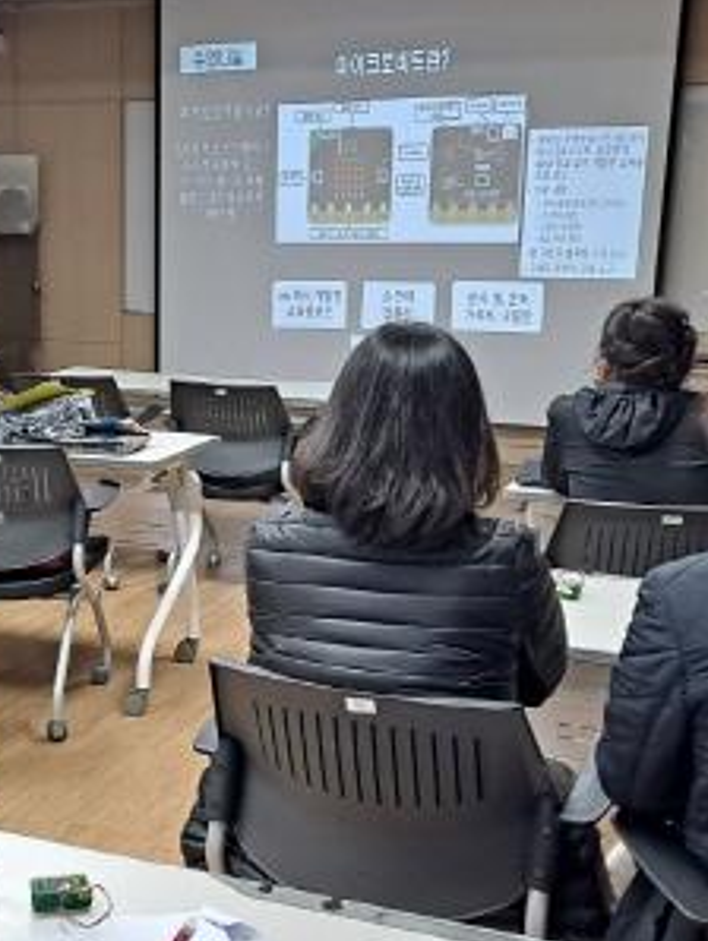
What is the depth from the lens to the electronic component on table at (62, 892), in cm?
141.1
